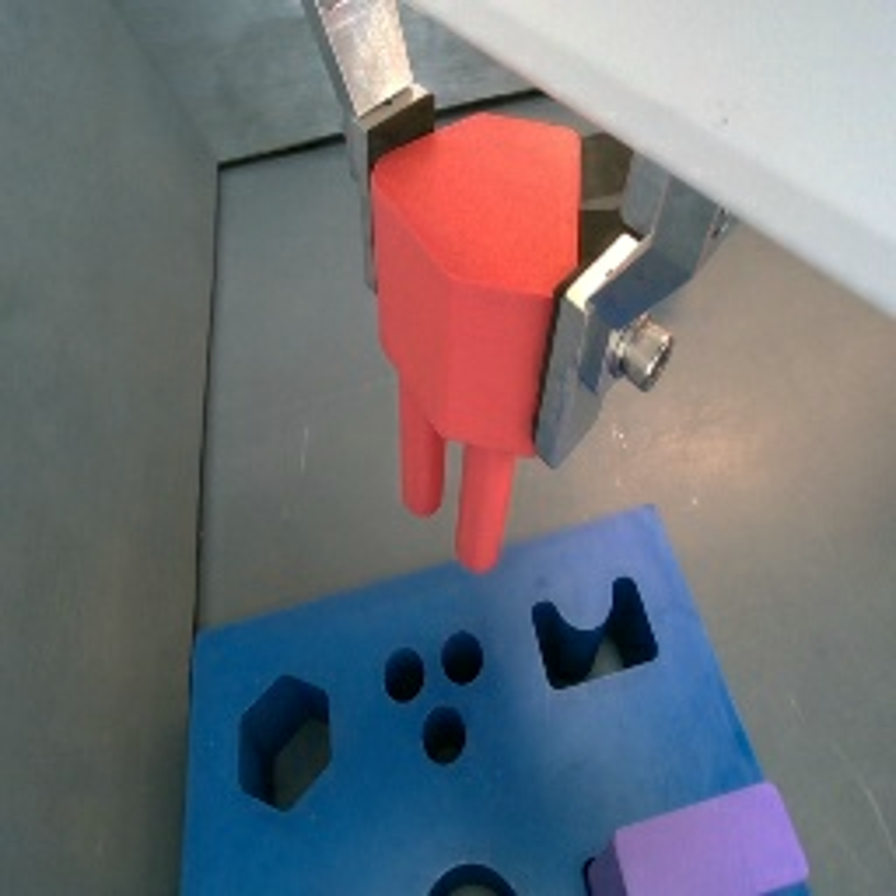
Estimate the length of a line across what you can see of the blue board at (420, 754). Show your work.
True size ≈ 22.8 cm
Opposite edges: (186, 821), (718, 671)
Size in pixels = sqrt((718 - 186)^2 + (821 - 671)^2) = 553 px
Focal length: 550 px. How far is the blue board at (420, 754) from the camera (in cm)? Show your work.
Depth = focal length * true size / size in pixels = 550 * 22.8 / 553 = 22.7 cm
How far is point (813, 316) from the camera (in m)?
0.39
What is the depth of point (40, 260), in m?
0.33
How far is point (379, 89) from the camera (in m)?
0.13
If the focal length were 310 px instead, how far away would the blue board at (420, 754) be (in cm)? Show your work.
Depth = focal length * true size / size in pixels = 310 * 22.8 / 553 = 12.8 cm
